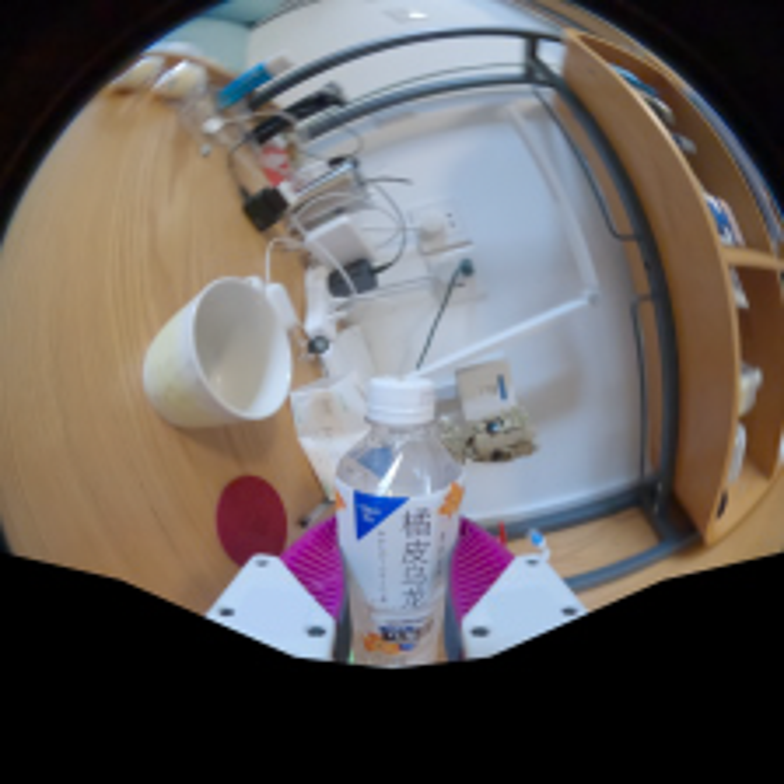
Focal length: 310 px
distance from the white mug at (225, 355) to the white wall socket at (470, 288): 0.372 m
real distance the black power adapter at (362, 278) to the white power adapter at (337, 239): 0.064 m
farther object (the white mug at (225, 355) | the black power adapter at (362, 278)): The black power adapter
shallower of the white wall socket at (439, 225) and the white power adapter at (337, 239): The white power adapter
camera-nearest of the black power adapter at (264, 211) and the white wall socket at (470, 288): The black power adapter
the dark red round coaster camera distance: 0.226 m
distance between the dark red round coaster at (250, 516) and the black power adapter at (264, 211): 0.328 m
